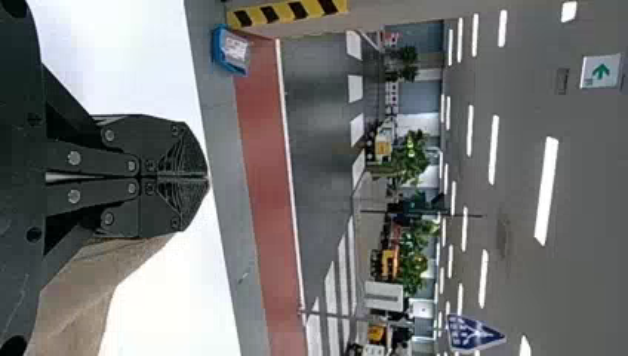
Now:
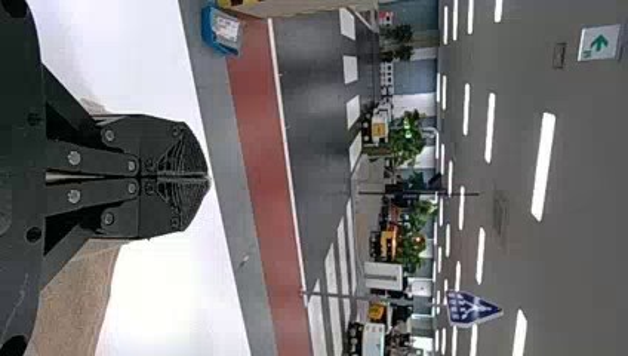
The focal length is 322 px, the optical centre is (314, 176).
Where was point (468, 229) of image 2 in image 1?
[471, 251]
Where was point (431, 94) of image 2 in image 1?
[435, 114]
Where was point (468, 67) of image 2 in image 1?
[472, 89]
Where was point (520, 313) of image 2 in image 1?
[524, 340]
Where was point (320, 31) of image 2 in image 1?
[327, 52]
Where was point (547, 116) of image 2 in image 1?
[550, 140]
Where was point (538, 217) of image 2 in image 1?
[542, 241]
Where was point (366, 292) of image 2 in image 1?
[366, 313]
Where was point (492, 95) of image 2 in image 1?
[496, 118]
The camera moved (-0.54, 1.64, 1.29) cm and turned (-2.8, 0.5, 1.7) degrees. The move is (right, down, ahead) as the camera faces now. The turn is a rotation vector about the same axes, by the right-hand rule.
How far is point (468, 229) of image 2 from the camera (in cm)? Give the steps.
Match in image 1: (471, 251)
Lens distortion: small
Without the rotation = (471, 251) rotated by (2.8, -0.5, -1.7) degrees = (468, 230)
Shift in y = 230 - 229 = 1 px, too small to triangulate
Estimated depth ~ 782.4 cm
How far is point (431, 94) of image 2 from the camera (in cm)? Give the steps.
Match in image 1: (435, 114)
Lens distortion: small
Without the rotation = (435, 114) rotated by (2.8, -0.5, -1.7) degrees = (431, 94)
Shift in x = 431 - 431 = 0 px, too small to triangulate
Estimated depth ~ 1439.9 cm
